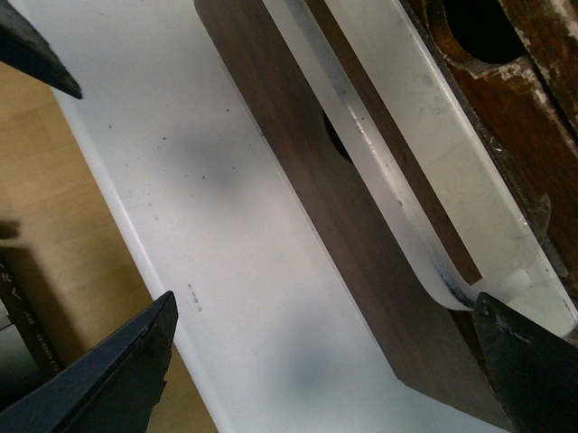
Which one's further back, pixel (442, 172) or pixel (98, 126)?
Pixel (98, 126).
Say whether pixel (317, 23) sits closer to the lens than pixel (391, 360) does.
Yes.
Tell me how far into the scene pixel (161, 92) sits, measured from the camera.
0.277 metres.
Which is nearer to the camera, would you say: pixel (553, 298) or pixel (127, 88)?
Pixel (553, 298).
